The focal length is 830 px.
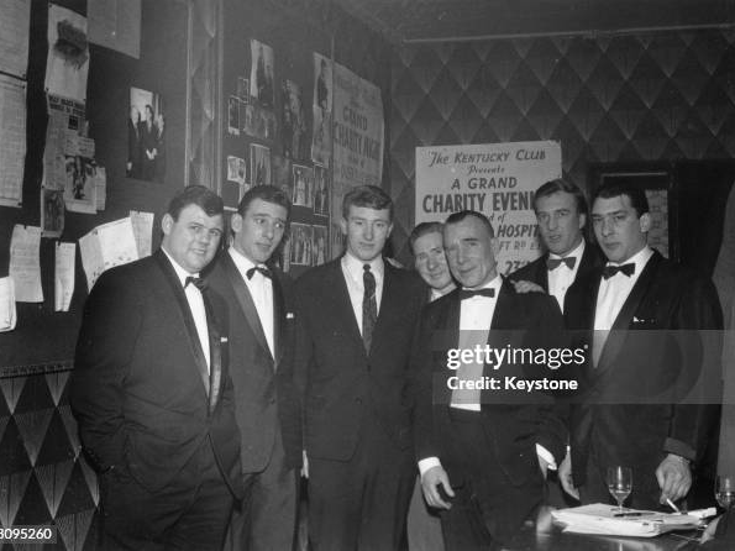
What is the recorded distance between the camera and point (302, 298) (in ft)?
10.1

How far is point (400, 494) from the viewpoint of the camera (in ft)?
9.97

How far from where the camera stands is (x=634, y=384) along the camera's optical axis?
276 cm

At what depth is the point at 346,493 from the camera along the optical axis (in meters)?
2.97

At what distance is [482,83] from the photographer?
5.01 metres

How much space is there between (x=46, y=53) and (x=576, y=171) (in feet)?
10.6

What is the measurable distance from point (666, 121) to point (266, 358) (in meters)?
3.02

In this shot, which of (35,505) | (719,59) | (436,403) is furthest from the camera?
(719,59)

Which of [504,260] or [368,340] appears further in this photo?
[504,260]

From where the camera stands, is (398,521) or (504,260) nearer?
(398,521)

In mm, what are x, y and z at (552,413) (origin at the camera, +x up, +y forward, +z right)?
(-469, 2815, 630)

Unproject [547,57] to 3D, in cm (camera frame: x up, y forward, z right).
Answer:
(130, 492, 107)

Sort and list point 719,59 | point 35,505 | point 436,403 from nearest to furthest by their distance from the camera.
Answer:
point 35,505, point 436,403, point 719,59

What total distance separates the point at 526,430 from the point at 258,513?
99 cm

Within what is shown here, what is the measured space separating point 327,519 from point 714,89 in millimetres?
3334

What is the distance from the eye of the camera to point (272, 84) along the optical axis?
3.80m

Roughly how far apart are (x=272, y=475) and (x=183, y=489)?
47cm

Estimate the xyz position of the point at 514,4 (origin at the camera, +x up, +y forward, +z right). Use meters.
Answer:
(1.45, 4.41, 0.78)

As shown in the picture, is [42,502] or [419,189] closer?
[42,502]

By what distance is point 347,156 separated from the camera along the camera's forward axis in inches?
179

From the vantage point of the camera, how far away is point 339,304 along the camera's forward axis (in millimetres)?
3039

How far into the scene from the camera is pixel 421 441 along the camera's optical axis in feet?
9.41

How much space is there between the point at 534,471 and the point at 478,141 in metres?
2.67
